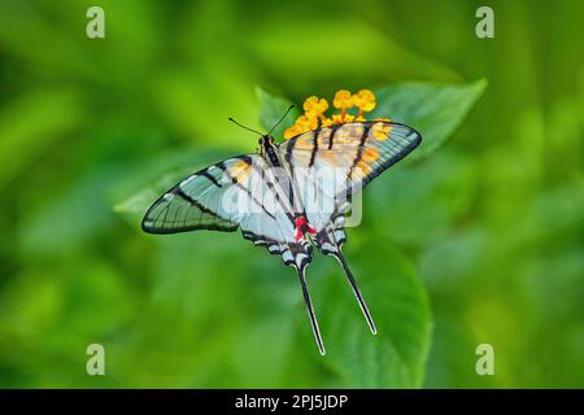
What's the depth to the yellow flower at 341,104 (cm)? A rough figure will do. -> ~29 centimetres.
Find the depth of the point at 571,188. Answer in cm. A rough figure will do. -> ~34 centimetres.
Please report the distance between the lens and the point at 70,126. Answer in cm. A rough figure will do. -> ~35 centimetres.
